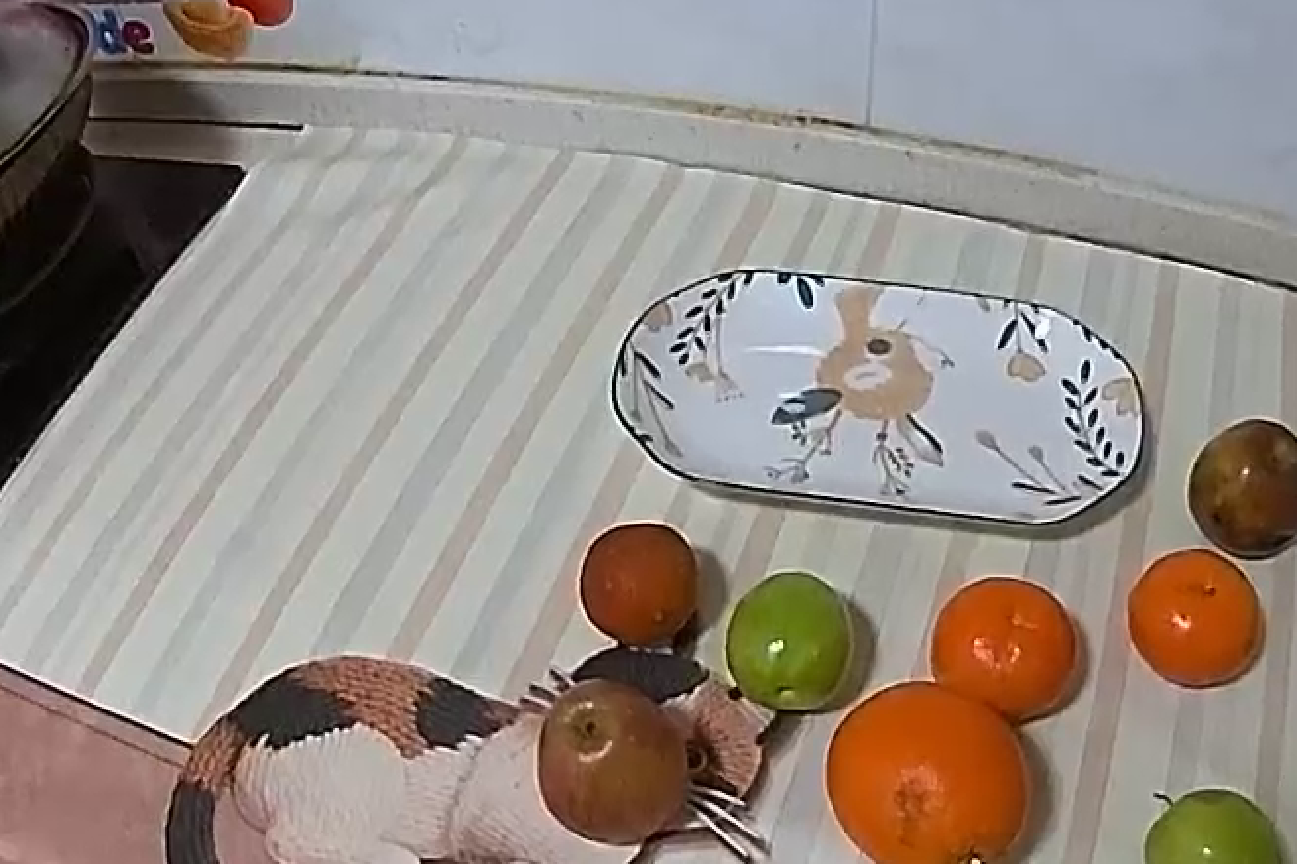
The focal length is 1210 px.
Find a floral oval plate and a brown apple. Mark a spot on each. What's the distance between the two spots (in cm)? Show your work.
Floral oval plate: pixel (776, 386), depth ≈ 64.0 cm
Brown apple: pixel (611, 750), depth ≈ 47.0 cm
Difference across the image ≈ 18.0 cm
Depth difference = 64.0 − 47.0 = 17.0 cm
Distance = √(difference across the image² + depth difference²) = √(18.0² + 17.0²) = 24.8 cm
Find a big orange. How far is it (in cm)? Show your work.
Position in the image: (929, 786)
Opposite edges: (832, 737), (1022, 832)
Size in the image = √((1022 − 832)² + (832 − 737)²) = 212 px
Real size ≈ 8.7 cm
Depth = focal length × real size ÷ size in the image = 1210 × 8.7 ÷ 212 = 49.7 cm
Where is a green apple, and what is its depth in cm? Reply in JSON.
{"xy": [1213, 857], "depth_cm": 46.1}
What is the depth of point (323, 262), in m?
0.711
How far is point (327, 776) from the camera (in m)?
0.512
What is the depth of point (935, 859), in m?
0.470
